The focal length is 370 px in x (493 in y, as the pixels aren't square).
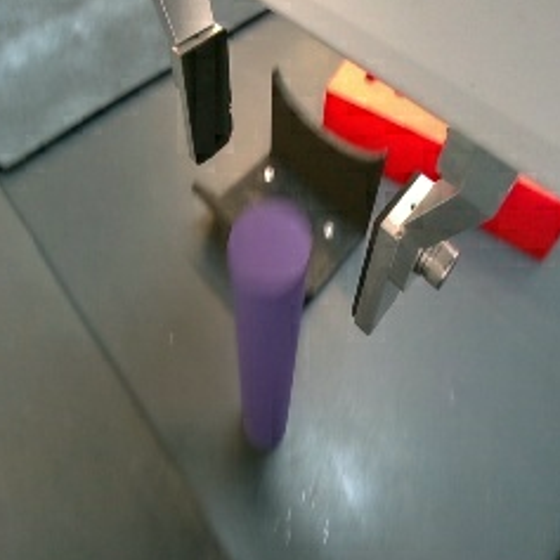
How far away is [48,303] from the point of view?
0.891 ft

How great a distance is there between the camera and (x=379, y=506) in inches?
9.63

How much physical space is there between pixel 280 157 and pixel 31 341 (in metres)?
0.249

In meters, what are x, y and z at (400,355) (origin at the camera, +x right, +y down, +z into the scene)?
(0.095, 0.045, 0.295)

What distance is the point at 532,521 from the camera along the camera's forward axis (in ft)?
0.806

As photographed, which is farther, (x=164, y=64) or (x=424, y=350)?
(x=164, y=64)

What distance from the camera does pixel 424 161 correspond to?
1.154 ft

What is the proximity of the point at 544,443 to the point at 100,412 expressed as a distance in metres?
0.309

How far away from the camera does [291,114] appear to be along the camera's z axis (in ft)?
1.104

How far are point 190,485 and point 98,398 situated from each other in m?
0.076

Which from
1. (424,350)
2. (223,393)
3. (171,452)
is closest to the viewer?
(171,452)

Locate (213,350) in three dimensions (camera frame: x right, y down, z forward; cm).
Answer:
(-5.2, 4.2, 28.8)

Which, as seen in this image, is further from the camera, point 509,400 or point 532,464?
point 509,400

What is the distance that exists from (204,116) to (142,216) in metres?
0.214

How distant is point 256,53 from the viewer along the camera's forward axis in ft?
1.562

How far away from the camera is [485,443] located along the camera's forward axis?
267mm

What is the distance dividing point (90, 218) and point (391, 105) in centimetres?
29.7

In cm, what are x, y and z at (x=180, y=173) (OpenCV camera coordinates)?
(-10.2, -8.2, 37.3)

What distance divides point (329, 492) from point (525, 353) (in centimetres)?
18.3

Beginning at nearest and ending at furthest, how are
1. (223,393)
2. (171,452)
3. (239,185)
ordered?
(171,452)
(223,393)
(239,185)

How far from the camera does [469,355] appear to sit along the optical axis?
0.298 meters

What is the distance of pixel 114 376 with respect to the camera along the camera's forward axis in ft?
0.859

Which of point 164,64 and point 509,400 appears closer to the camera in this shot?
point 509,400
